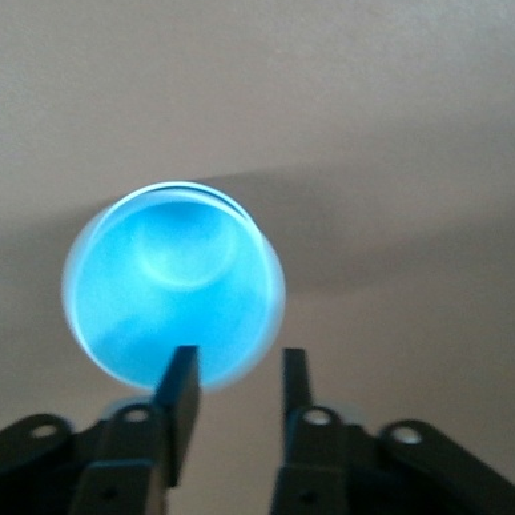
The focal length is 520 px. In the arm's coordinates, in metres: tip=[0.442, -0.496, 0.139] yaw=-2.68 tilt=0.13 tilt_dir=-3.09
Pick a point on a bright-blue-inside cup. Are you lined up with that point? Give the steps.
Bright-blue-inside cup: at (174, 268)
Spot straight below the gripper: (233, 343)
Error right in the picture ~ -0.028 m
Error up in the picture ~ 0.012 m
Picture right, in the arm's axes = (cos(yaw), sin(yaw)) = (cos(-2.68), sin(-2.68)) = (-0.895, -0.445)
Picture up, in the arm's axes = (-sin(yaw), cos(yaw)) = (0.445, -0.895)
Move = error right * picture right + error up * picture up = -0.028 * (-0.895, -0.445) + 0.012 * (0.445, -0.895) = (0.030, 0.002) m
Target = tip + move = (0.442, -0.496) + (0.030, 0.002) = (0.472, -0.494) m
Distance to move = sqrt(0.030**2 + 0.002**2) = 0.030 m
Lined up (within 0.02 m)? 0.030 >= 0.02, so no
